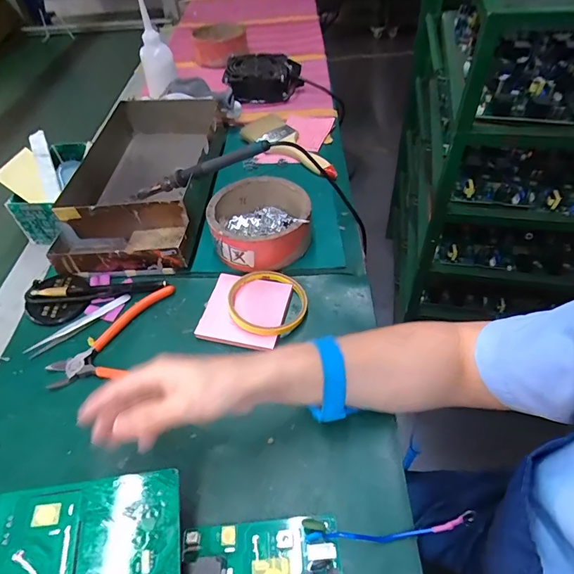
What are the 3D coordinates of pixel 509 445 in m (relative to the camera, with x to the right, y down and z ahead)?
(0.274, 0.195, 0.489)

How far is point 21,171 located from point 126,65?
762 mm

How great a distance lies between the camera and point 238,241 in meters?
0.44

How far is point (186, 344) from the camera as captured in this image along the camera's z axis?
1.368ft

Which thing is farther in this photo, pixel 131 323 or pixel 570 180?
pixel 570 180

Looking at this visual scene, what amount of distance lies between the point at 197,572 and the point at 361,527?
0.12 meters

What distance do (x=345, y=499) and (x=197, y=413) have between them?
14.0 centimetres

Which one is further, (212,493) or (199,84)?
(199,84)

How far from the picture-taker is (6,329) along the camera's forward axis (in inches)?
16.97

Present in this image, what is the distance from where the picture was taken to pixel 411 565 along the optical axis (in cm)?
28.1

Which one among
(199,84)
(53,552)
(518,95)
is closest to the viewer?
(53,552)

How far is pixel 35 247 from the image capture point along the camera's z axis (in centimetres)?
51.9

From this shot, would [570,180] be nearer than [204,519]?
No

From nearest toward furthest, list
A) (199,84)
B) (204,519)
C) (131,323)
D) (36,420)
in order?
(204,519) → (36,420) → (131,323) → (199,84)

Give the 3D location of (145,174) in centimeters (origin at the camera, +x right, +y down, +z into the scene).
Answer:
(-21.1, -16.9, 59.4)

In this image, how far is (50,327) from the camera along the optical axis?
435mm

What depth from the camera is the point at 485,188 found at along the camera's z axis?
69.7 cm

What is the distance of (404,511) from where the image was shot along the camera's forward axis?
0.30 metres

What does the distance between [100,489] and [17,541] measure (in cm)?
5.0

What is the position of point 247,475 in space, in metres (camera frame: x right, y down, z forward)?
(-0.032, 0.155, 0.327)

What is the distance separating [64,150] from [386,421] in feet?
1.83

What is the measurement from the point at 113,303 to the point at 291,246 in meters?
0.21

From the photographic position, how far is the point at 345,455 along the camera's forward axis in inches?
13.06
